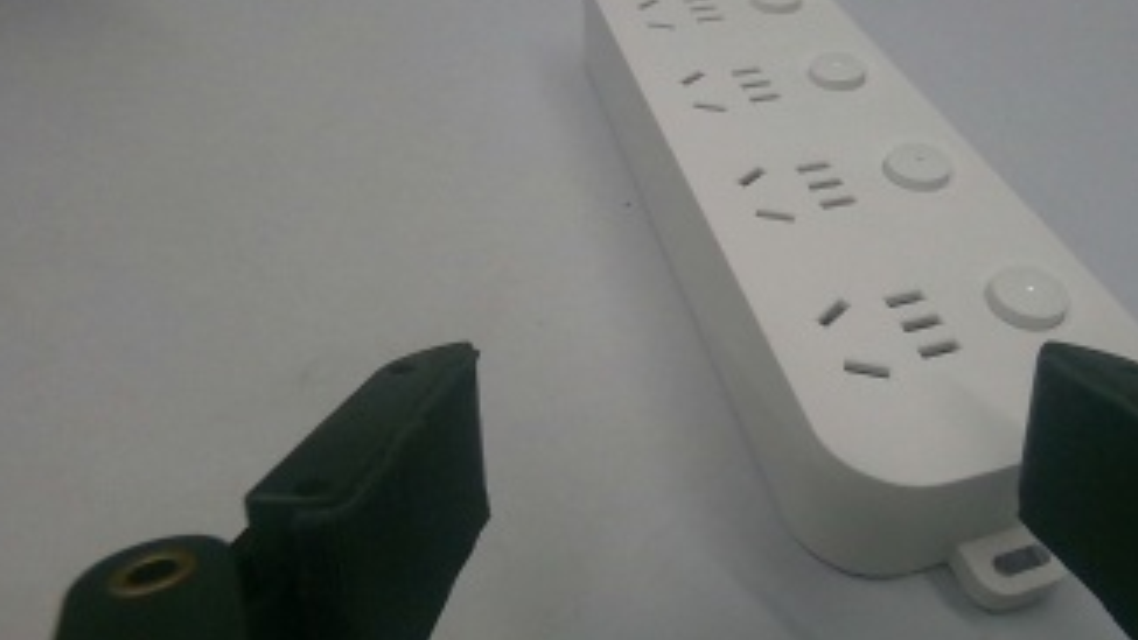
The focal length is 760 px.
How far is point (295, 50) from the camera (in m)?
0.25
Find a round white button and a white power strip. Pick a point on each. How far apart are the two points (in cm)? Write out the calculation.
Round white button: at (1027, 295), depth ≈ 13.8 cm
White power strip: at (884, 285), depth ≈ 14.2 cm
Difference in the image plane ≈ 2.5 cm
Depth difference = 14.2 − 13.8 = 0.4 cm
Distance = √(difference in the image plane² + depth difference²) = √(2.5² + 0.4²) = 2.5 cm
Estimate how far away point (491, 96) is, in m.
0.24
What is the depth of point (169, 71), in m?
0.24
